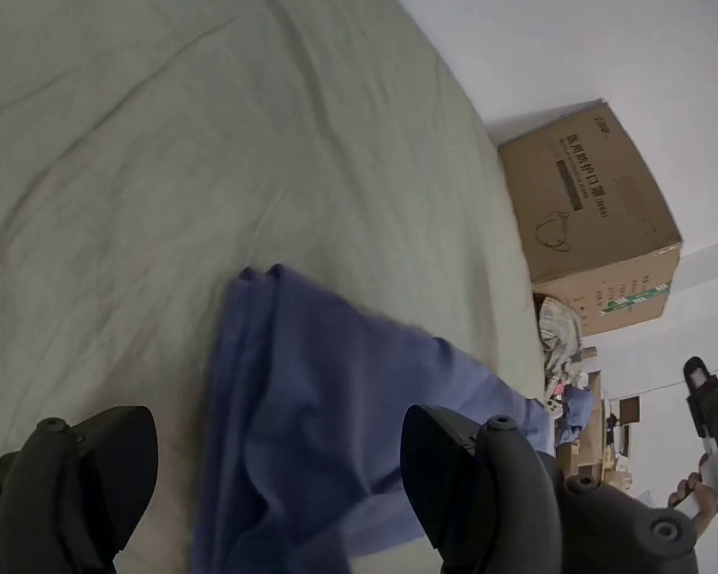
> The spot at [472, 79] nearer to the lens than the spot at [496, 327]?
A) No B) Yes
A
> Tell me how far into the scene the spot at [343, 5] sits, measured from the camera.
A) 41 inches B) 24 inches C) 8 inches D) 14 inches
D
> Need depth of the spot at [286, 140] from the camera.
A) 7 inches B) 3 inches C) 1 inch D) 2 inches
A
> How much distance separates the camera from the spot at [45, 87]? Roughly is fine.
3 inches
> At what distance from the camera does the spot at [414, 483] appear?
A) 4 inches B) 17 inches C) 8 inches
A
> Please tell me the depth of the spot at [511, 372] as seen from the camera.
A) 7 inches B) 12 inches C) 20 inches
C
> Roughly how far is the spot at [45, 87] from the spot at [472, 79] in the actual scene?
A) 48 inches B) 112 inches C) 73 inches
A
